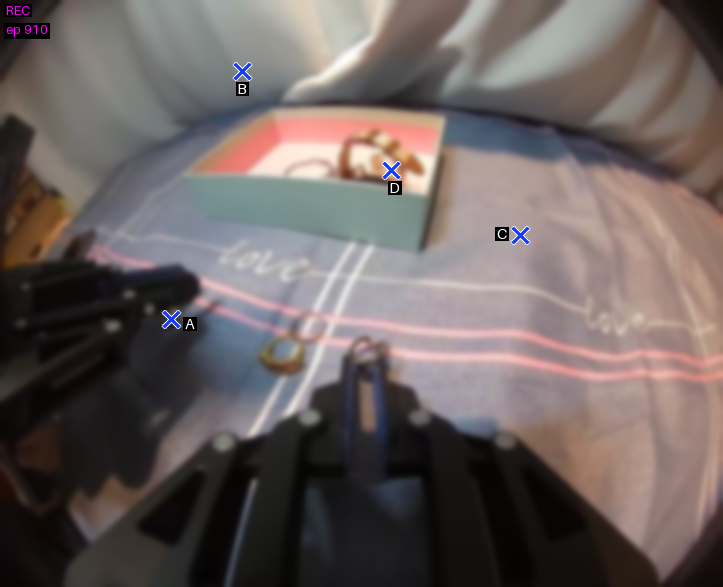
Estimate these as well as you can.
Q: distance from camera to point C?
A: 17.5 centimetres.
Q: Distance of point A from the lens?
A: 15.4 centimetres.
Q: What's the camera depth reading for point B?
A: 35.5 centimetres.
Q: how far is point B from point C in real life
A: 52.4 centimetres.
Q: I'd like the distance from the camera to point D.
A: 24.6 centimetres.
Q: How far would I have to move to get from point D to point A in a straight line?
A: 22.5 centimetres.
